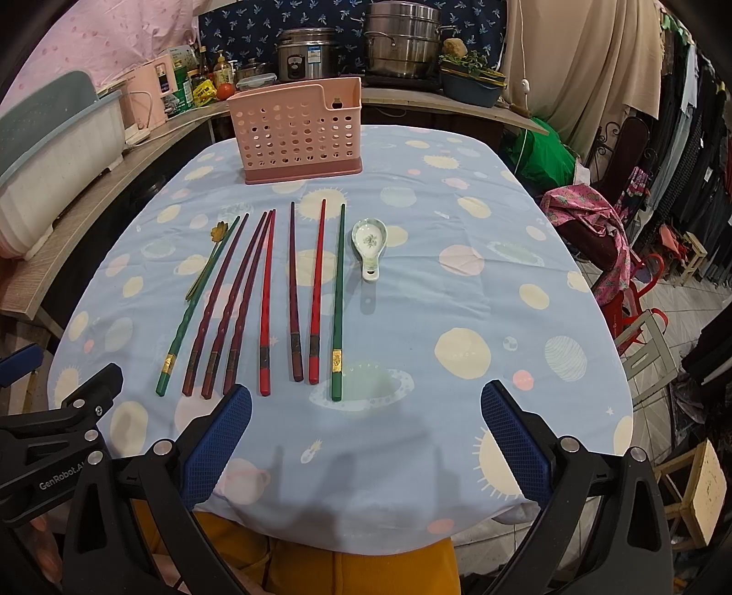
Q1. What's the distance to the point at (x=215, y=297) from the camera position, in mm? Leave out the unit.
A1. 248

Q2. Which of the point at (x=471, y=181) and the white ceramic spoon located at (x=369, y=245) is at the greater distance from the camera?
A2. point at (x=471, y=181)

Q3. From the camera, how far is the small gold spoon located at (x=215, y=247), in mm? Leave out the unit.
A3. 297

Q4. Is the point at (x=461, y=427) less than 400 millimetres out from the lens? Write 1 for yes and 0 for no.
A4. 1

Q5. Find the depth of the pink perforated utensil holder located at (x=295, y=131). Report lengths in mm. Leave out the unit.
A5. 330

Q6. Estimate the camera's range to the point at (x=441, y=213). Report lengths in mm. Leave out the unit.
A6. 330

